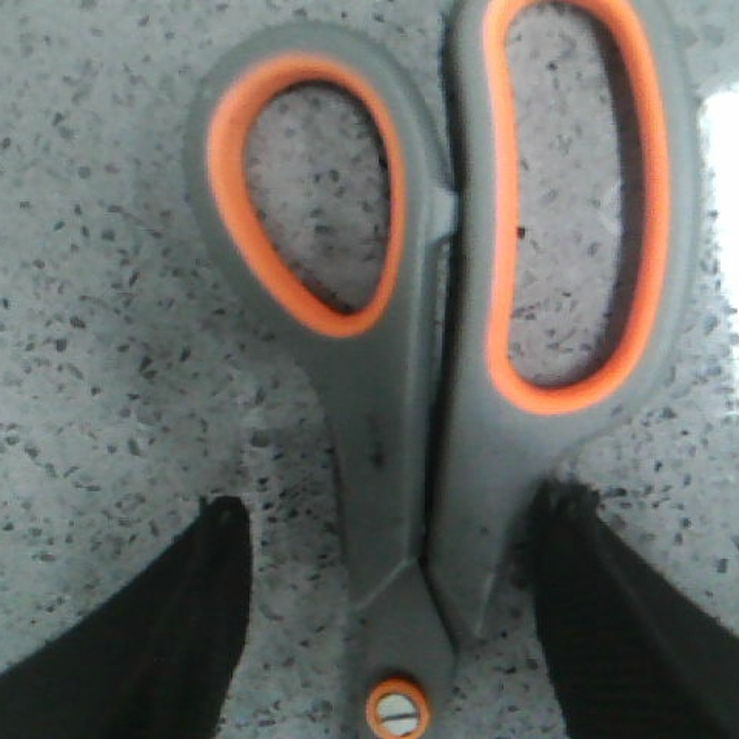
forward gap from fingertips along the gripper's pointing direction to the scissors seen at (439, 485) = 0.9 cm.
